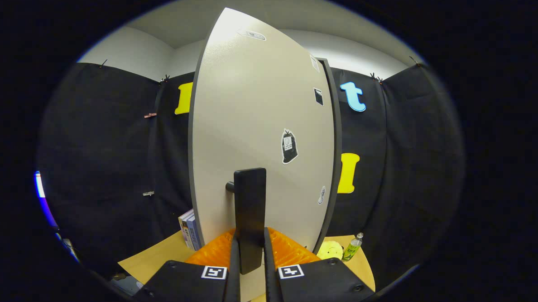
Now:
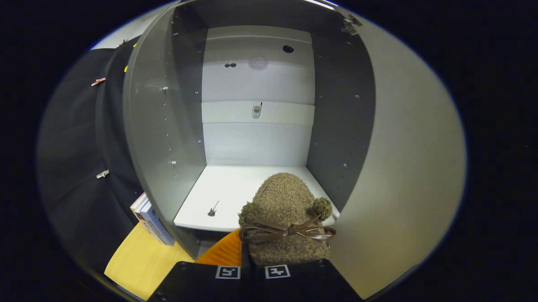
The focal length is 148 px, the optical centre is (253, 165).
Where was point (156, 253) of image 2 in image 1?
[185, 255]
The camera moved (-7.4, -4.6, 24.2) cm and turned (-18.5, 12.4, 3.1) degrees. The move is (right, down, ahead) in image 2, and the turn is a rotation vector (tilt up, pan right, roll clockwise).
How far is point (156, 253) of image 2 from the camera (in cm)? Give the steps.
Match in image 1: (185, 255)
Lens distortion: too large to triangulate
Depth ≈ 39.1 cm
